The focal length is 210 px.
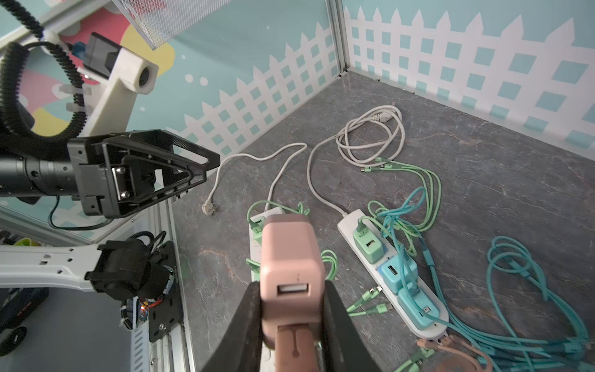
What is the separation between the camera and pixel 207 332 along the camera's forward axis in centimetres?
38.2

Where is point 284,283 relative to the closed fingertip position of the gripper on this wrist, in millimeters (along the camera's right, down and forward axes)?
(-2, -12, -15)

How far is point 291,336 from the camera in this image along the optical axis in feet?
0.26

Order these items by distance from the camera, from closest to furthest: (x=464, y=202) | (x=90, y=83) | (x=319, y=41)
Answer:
(x=90, y=83) → (x=464, y=202) → (x=319, y=41)

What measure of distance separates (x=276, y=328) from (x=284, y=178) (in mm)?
451

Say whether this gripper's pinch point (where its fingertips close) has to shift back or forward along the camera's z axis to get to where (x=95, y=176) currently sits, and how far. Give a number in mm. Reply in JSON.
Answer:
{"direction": "forward", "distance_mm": 83}

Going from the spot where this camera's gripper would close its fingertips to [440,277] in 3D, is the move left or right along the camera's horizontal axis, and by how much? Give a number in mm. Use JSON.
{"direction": "right", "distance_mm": 222}

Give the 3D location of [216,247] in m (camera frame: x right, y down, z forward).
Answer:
(-0.176, 0.152, 0.483)

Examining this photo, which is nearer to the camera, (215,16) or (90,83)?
(90,83)

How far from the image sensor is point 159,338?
1.317 feet

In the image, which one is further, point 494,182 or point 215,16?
point 215,16

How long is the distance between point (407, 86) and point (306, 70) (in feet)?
1.05

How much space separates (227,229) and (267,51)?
19.25 inches

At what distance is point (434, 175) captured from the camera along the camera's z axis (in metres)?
0.40

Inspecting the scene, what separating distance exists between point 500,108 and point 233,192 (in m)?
0.63

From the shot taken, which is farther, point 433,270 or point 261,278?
point 433,270

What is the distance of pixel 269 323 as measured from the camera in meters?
0.08

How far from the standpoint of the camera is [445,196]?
37.0cm

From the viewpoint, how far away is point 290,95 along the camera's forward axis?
0.73 m

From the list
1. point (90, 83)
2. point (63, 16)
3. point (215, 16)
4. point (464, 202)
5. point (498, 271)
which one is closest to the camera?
point (90, 83)

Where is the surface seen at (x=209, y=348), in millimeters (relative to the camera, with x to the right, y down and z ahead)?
(-145, 281, 365)

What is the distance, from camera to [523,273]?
0.27 m

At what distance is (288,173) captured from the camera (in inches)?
21.15

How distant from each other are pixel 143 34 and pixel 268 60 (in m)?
0.34

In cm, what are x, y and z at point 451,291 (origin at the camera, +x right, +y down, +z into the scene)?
(22.7, 15.1, 29.6)

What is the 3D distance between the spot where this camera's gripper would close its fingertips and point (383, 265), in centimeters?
23.1

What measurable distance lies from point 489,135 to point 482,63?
13.6cm
